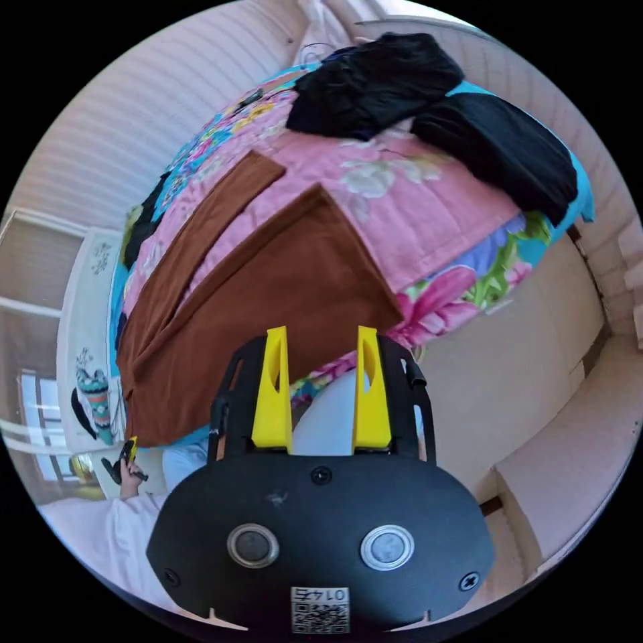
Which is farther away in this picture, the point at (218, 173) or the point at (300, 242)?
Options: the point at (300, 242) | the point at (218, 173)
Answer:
the point at (218, 173)
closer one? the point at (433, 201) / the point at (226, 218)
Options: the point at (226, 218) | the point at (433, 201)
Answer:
the point at (433, 201)
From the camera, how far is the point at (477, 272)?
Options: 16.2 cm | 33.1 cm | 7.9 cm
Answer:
16.2 cm
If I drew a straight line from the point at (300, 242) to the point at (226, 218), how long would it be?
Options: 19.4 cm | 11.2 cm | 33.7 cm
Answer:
19.4 cm
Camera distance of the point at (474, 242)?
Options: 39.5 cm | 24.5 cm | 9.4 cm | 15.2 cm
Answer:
15.2 cm
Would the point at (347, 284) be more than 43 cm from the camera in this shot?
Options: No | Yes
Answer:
No
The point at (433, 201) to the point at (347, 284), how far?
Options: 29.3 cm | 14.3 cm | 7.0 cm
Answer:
14.3 cm
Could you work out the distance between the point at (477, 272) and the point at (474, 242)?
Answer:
3.4 cm.
